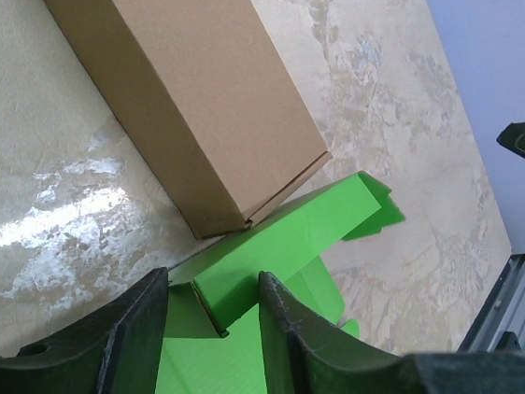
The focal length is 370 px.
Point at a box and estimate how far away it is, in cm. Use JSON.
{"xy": [185, 65], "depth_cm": 18.1}
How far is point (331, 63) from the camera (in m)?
0.35
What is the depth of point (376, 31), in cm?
41.7
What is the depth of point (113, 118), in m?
0.21
